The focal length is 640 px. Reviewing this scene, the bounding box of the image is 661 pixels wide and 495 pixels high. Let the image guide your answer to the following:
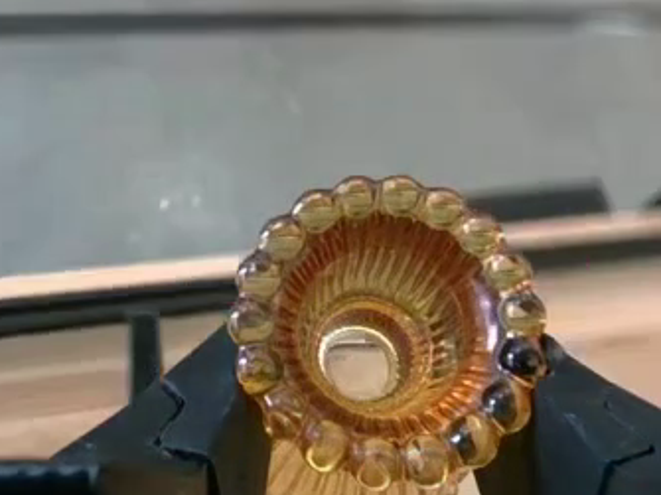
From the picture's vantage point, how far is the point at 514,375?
0.263 feet

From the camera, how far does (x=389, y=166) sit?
61.65 inches

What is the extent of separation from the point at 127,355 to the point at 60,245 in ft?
3.27

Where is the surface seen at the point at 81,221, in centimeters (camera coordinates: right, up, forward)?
(-53.0, 5.5, 133.8)

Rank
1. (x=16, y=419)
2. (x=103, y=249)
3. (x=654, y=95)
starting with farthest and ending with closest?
(x=654, y=95) > (x=103, y=249) > (x=16, y=419)

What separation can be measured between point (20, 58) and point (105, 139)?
0.32 metres

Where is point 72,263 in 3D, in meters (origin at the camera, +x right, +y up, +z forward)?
(-0.530, -0.032, 1.288)

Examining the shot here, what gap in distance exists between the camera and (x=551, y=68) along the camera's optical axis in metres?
1.85

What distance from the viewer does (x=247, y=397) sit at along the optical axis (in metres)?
0.07

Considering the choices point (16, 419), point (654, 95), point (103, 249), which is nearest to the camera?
point (16, 419)

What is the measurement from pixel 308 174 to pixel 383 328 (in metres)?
1.43

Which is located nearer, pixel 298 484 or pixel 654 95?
pixel 298 484

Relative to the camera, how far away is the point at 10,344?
1.304 ft

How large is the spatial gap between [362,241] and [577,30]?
2108 millimetres

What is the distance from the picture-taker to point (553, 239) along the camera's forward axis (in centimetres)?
50.4

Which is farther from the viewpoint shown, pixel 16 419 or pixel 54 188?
pixel 54 188

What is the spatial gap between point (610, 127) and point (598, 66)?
232 millimetres

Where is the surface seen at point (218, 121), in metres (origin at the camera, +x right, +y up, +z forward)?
(-0.274, 0.307, 1.532)

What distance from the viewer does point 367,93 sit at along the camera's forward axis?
166.8cm

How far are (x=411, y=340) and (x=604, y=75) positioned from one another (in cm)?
201.5

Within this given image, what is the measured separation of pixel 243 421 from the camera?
73 millimetres

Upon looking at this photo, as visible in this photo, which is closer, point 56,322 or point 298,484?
point 298,484

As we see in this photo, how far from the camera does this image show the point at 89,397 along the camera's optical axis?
0.39 m
